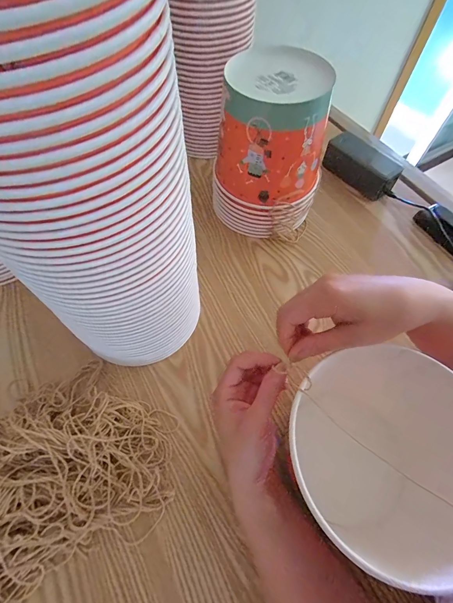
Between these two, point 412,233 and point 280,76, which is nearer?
point 280,76

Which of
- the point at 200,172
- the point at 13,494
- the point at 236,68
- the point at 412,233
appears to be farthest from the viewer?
the point at 200,172

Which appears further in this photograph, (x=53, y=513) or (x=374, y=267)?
(x=374, y=267)

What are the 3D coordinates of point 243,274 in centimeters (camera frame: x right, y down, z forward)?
(2.5, -4.0, 45.5)

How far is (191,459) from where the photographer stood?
33.5 cm

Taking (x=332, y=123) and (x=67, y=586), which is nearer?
(x=67, y=586)

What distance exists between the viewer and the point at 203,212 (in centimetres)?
50.8

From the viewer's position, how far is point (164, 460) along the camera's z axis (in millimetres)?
330

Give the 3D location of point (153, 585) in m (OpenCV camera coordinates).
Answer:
(-0.069, 0.268, 0.286)

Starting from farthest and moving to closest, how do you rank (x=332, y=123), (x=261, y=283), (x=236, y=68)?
(x=332, y=123) → (x=261, y=283) → (x=236, y=68)

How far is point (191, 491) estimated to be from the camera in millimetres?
320

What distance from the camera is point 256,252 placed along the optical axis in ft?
1.556

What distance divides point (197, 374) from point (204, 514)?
0.147 metres

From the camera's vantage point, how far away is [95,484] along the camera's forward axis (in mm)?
300

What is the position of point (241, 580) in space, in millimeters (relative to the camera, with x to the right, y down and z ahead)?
(14, 265, 286)

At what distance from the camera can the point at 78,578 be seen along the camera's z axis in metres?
0.284

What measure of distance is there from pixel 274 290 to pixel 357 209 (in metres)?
0.228

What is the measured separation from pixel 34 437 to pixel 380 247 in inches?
20.53

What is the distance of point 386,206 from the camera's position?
53.0cm

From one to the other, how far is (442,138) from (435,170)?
33.3 centimetres

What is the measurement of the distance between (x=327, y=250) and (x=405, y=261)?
4.74 inches

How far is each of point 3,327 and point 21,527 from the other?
0.793 feet

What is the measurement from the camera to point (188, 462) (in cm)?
33.3
